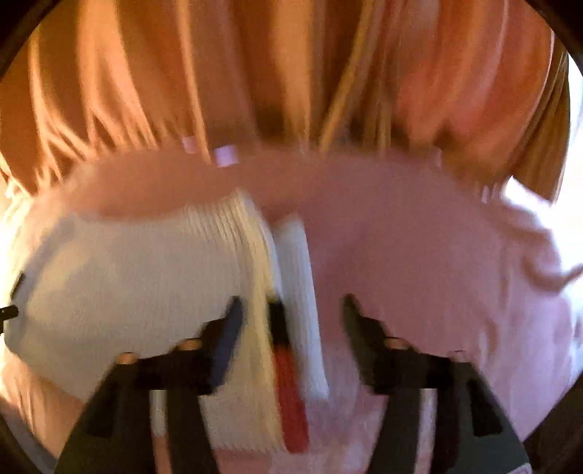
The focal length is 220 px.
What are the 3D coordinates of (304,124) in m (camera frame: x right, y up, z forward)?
(0.026, 0.228, 0.381)

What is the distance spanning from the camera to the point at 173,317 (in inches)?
8.89

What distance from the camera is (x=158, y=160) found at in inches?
15.00

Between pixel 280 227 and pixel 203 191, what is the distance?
14.6cm

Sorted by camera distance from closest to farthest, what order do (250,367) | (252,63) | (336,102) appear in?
1. (250,367)
2. (252,63)
3. (336,102)

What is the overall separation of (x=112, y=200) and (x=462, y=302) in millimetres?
627

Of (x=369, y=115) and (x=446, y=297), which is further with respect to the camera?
(x=369, y=115)

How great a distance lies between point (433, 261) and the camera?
295 mm

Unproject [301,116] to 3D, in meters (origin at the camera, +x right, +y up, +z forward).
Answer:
(0.020, 0.238, 0.367)

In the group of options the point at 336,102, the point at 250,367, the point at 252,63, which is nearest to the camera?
the point at 250,367

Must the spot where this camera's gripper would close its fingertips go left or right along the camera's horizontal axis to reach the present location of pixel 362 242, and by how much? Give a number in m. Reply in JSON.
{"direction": "right", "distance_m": 0.100}

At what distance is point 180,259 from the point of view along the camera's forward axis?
264mm

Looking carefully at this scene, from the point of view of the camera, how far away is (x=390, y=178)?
0.381 metres

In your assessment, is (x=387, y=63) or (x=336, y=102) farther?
(x=336, y=102)

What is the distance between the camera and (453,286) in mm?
275

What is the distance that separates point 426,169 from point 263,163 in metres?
0.349

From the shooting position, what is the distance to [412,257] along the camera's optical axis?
296mm

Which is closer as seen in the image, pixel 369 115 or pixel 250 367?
pixel 250 367

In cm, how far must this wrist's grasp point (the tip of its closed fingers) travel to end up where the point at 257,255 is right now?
14.4

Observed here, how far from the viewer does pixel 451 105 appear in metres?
0.279

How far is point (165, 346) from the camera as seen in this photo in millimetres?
206

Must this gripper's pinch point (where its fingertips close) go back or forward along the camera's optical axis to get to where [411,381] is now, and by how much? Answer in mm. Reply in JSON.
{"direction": "back", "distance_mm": 73}

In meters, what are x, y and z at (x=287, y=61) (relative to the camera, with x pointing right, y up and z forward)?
(-0.004, 0.294, 0.272)

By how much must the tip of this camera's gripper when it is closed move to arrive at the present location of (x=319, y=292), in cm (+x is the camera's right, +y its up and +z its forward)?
(3.4, -2.1, 13.4)

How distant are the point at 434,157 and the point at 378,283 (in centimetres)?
34.3

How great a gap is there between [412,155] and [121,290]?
577 millimetres

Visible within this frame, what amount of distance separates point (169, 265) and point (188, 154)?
0.833 feet
